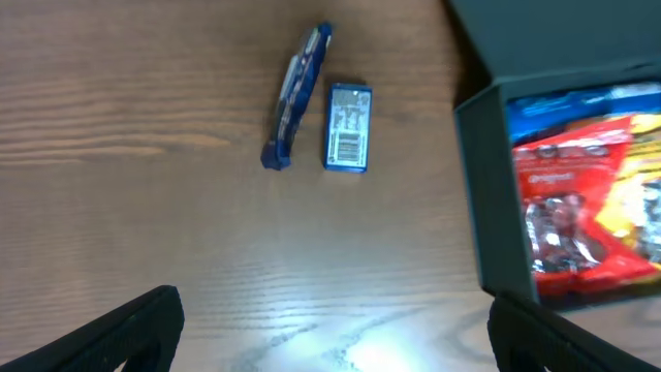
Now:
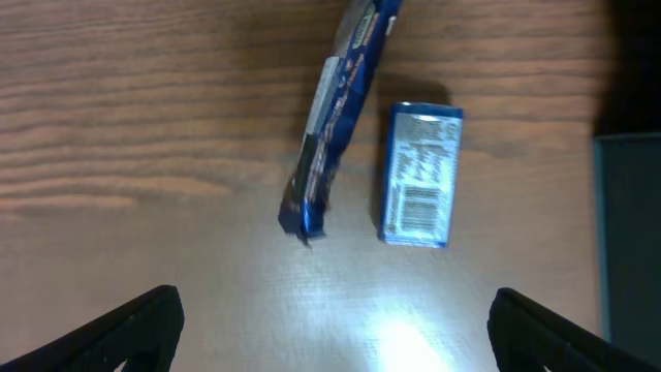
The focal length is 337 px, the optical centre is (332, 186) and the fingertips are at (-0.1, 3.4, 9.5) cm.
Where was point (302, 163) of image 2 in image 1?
[276, 117]
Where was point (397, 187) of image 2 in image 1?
[334, 133]
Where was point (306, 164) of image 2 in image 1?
[278, 117]
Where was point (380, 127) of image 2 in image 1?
[325, 104]
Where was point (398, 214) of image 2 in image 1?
[335, 150]
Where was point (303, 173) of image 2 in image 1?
[276, 122]
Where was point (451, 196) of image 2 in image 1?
[367, 139]
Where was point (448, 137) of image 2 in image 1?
[363, 103]
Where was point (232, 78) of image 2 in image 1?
[232, 73]
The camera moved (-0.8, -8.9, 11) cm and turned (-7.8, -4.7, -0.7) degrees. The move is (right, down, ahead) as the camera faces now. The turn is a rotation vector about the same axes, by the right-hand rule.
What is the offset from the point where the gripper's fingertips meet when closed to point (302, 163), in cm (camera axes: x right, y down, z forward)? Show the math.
In image 1: (276, 117)
Lens distortion: small
With the camera's turn undone = (276, 117) rotated by (7.8, 4.7, 0.7) degrees = (304, 68)
Parallax in y = 68 - 163 = -95 px
Pixels from centre = 68 - 186 = -118 px
Depth = (focal length * move down - pixels from centre * move ahead) / parallax = (337 * (-8.9) - (-118) * 11) / (-95) = (-2999.3 - (-1298)) / (-95) = -1701.3 / (-95) = 17.9 cm
Right of the camera = (x - centre x) * depth / focal length = (302 - 332) * 17.9 / 337 = -1.6 cm
Down from the camera = (y - centre y) * depth / focal length = (163 - 186) * 17.9 / 337 = -1.2 cm
Offset = (right, down, depth) - fingertips = (-1.6, -1.2, 17.9) - (-0.1, 3.4, 9.5) = (-1.5, -4.6, 8.4) cm
Would closing now pinch that exact spot? no
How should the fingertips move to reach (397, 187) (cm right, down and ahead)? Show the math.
In image 1: (334, 133)
Lens distortion: small
With the camera's turn undone = (334, 133) rotated by (7.8, 4.7, 0.7) degrees = (363, 85)
Parallax in y = 85 - 187 = -102 px
Pixels from centre = 85 - 186 = -101 px
Depth = (focal length * move down - pixels from centre * move ahead) / parallax = (337 * (-8.9) - (-101) * 11) / (-102) = (-2999.3 - (-1111)) / (-102) = -1888.3 / (-102) = 18.5 cm
Right of the camera = (x - centre x) * depth / focal length = (397 - 332) * 18.5 / 337 = 3.6 cm
Down from the camera = (y - centre y) * depth / focal length = (187 - 186) * 18.5 / 337 = 0.1 cm
Offset = (right, down, depth) - fingertips = (3.6, 0.1, 18.5) - (-0.1, 3.4, 9.5) = (3.7, -3.3, 9.0) cm
Would closing now pinch that exact spot? no
